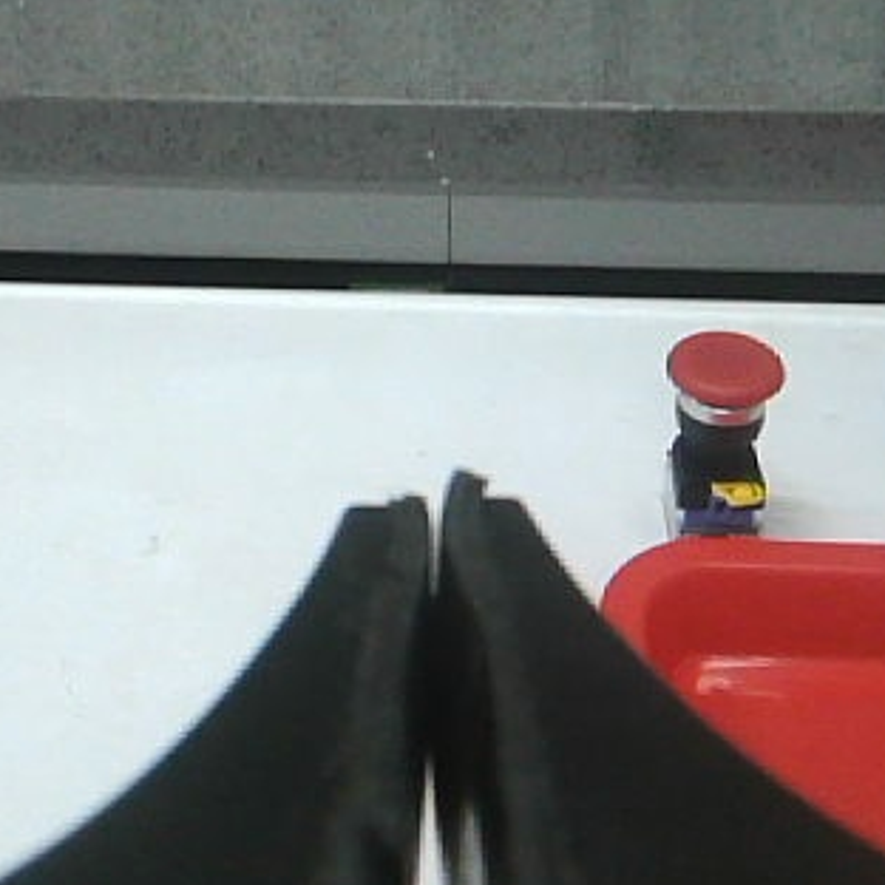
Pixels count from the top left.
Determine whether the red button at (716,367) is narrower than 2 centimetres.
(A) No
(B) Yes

A

